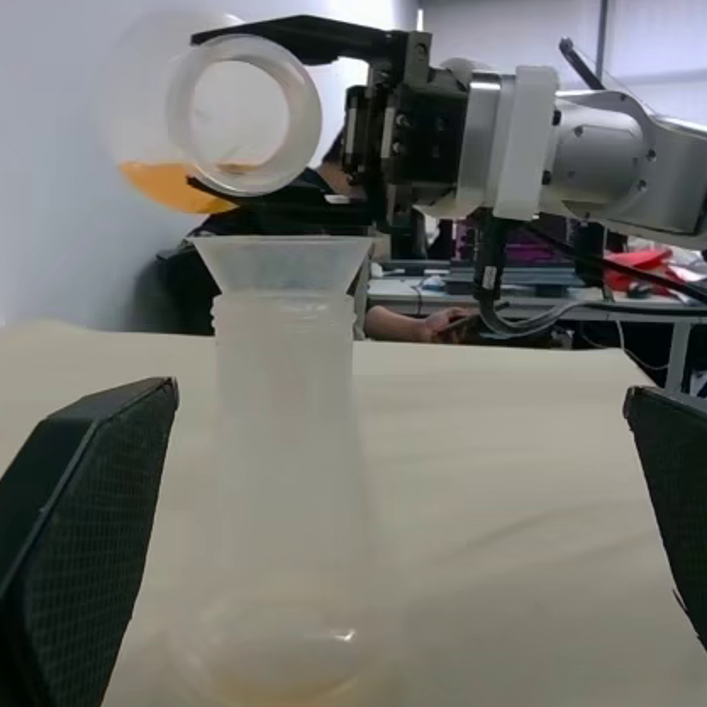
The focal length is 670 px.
The orange liquid at x=194, y=200 needs to end up where the funnel at x=299, y=267 is; how far left/right, up/down and forward/back should it go by the camera's axes? (Unit: m) Use signs: + is right and up and forward.
=> (0.045, -0.034, -0.063)
Does the funnel span more than 0.04m in width? Return a boolean.
=> false
